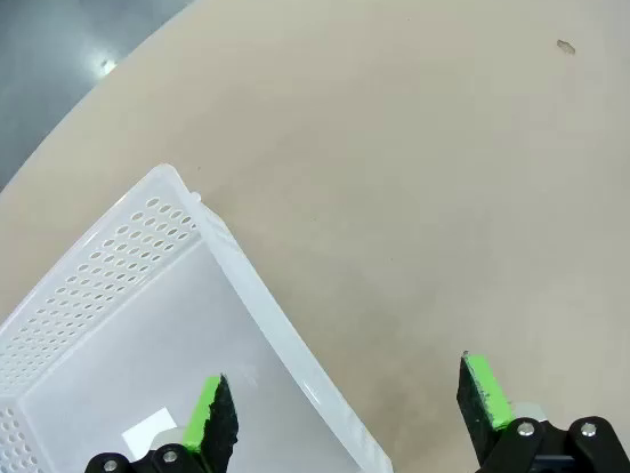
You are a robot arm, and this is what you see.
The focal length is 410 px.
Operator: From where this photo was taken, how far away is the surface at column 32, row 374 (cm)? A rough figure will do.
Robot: Depth: 27 cm.
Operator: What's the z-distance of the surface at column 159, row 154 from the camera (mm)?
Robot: Estimated at 284 mm.
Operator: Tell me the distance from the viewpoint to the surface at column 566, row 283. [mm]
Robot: Roughly 216 mm from the viewpoint.
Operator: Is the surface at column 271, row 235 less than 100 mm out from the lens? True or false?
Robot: false
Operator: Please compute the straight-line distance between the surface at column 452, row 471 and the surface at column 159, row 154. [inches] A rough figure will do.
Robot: Estimated: 11 in.
